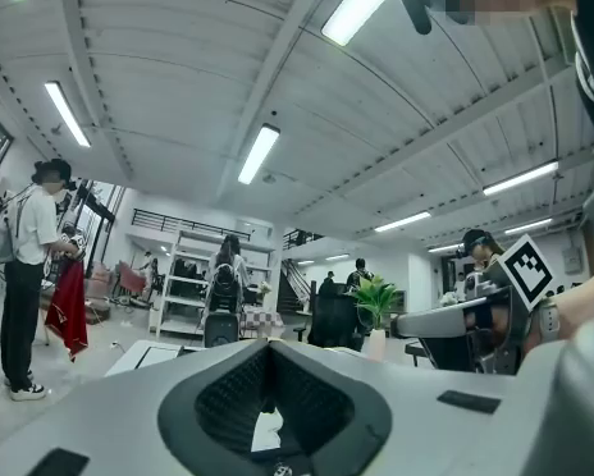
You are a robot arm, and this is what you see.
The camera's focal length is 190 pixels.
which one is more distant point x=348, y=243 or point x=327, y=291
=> point x=348, y=243
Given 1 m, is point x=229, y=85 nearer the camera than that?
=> No
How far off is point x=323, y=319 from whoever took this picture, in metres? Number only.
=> 2.14
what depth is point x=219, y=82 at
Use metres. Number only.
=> 1.56
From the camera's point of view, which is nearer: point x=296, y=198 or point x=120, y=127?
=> point x=120, y=127
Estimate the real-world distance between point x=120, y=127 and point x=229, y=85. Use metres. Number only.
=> 1.87
